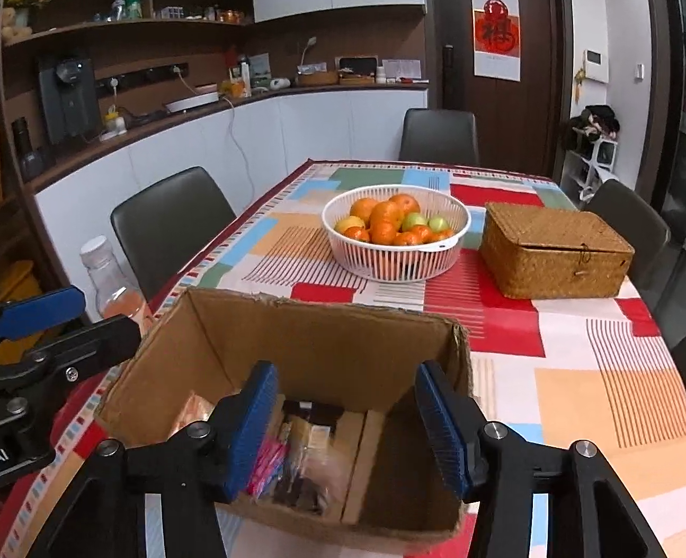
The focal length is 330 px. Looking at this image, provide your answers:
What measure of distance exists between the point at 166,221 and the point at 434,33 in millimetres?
1903

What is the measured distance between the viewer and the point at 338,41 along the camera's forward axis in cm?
172.2

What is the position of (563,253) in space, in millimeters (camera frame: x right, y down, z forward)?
(321, -38, 396)

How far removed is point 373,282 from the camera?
1.679ft

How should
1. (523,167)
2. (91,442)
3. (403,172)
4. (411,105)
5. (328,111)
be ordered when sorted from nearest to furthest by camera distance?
1. (91,442)
2. (403,172)
3. (411,105)
4. (328,111)
5. (523,167)

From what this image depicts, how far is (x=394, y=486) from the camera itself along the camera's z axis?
248 mm

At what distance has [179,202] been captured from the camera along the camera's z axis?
2.712ft

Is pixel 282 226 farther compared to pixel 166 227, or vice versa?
pixel 166 227

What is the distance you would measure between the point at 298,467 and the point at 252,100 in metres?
1.747

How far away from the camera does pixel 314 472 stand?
9.99 inches

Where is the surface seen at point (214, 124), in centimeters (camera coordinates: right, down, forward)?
(-58.1, -69.5, 127.8)

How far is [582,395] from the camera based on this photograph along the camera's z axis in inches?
11.74

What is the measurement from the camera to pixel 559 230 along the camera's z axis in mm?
433

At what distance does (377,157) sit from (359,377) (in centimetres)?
179.5

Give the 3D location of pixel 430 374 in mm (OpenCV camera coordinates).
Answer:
(30, 33, 107)

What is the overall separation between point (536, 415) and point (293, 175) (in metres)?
0.937

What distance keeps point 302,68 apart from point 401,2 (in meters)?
0.797

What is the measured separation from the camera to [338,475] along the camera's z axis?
25.7 centimetres

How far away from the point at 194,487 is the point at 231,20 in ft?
7.492

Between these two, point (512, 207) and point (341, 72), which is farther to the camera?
point (341, 72)

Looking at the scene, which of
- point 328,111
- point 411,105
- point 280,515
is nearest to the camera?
point 280,515

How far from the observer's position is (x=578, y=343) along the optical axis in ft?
1.190

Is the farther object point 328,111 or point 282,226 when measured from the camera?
point 328,111
